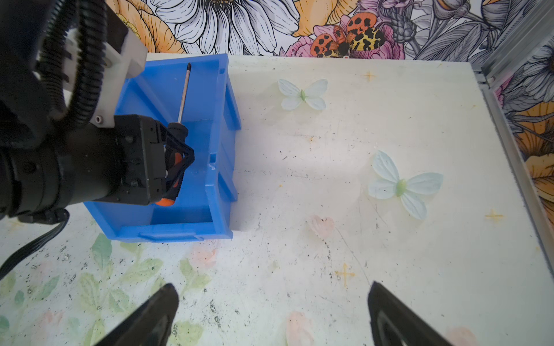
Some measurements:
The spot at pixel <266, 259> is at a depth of 276 millimeters.
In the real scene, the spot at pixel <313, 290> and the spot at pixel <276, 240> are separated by 77 millimeters, point to point.
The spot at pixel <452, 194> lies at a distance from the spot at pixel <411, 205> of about 65 millimeters.
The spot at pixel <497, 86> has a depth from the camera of 418 millimeters.
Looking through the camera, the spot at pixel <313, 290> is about 257 millimeters away.
